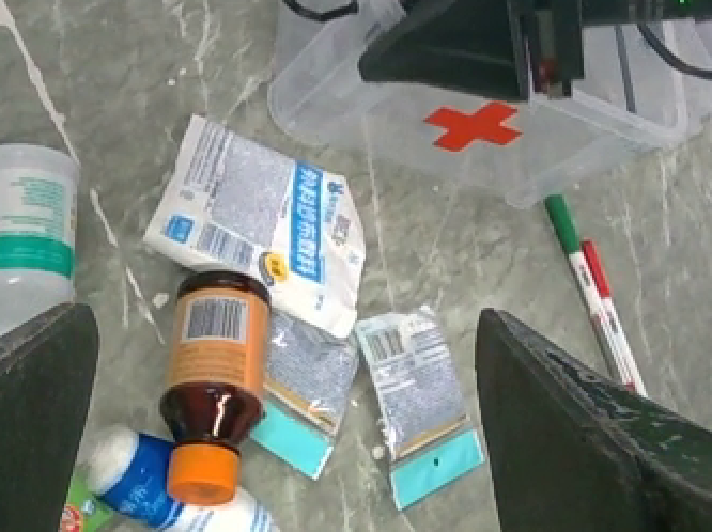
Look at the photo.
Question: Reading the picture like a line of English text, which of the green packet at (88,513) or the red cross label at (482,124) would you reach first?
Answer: the green packet

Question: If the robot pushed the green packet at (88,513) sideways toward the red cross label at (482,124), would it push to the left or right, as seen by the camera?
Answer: right

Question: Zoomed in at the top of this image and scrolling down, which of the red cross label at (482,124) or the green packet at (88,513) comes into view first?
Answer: the red cross label

